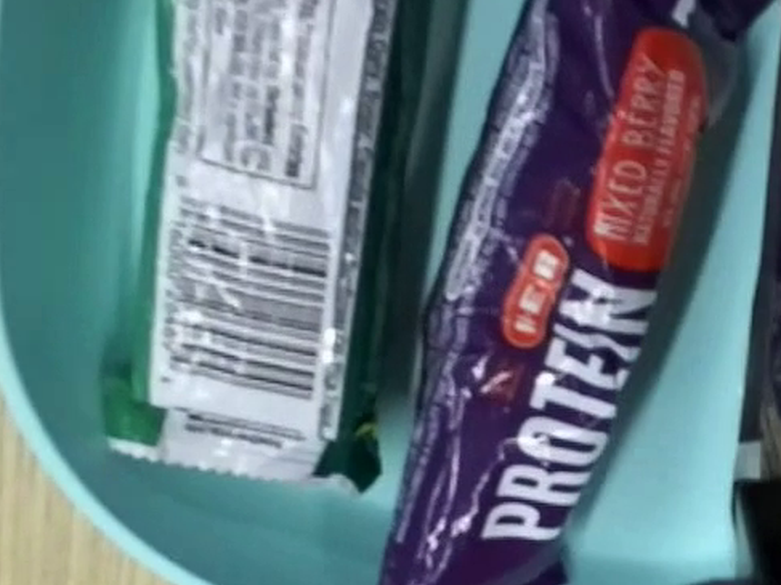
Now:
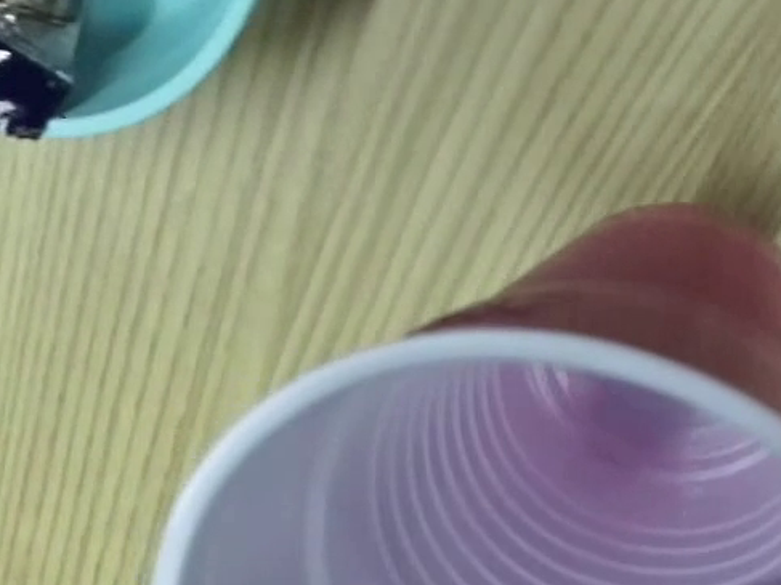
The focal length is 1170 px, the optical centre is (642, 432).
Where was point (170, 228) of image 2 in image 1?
out of view
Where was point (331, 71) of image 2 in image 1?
out of view
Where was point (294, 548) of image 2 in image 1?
out of view
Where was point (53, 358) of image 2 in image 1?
out of view
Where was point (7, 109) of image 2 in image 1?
out of view
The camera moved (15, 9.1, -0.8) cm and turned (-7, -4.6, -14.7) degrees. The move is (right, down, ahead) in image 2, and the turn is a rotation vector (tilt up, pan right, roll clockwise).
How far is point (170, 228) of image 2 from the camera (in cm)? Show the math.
In image 1: out of view, so can't triangulate
Depth by eye ≈ 28.8 cm
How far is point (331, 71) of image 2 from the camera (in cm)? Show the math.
In image 1: out of view, so can't triangulate
Depth by eye ≈ 26.1 cm
